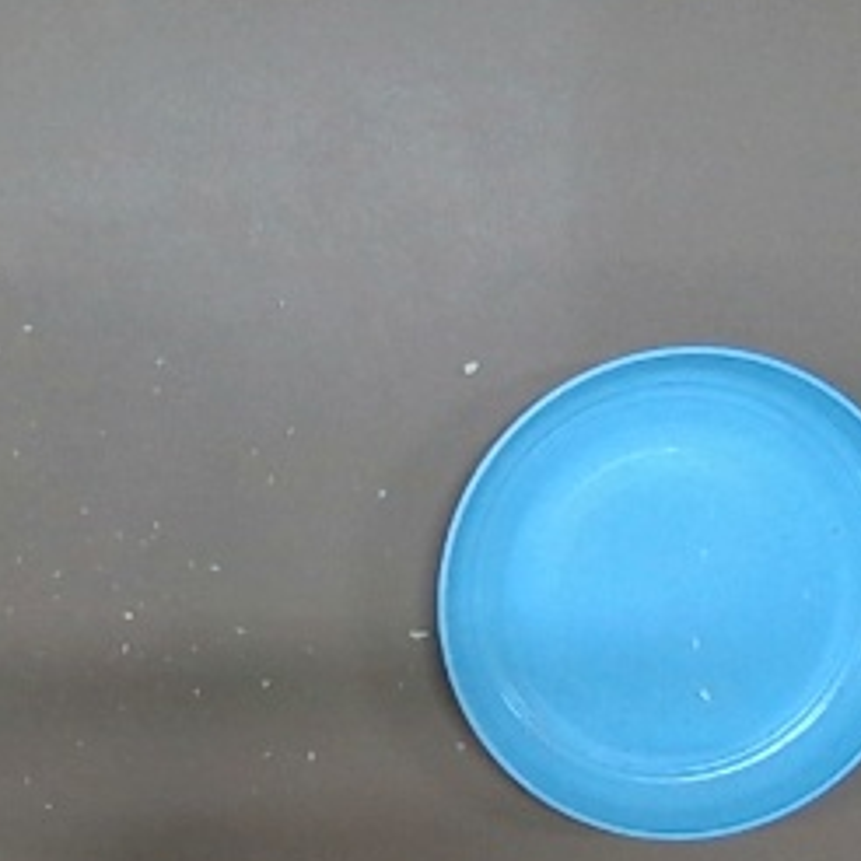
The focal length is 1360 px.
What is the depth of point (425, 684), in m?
0.567
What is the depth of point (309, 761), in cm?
57.1
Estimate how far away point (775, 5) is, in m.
0.530
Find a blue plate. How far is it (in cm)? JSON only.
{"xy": [691, 561], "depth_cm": 55.3}
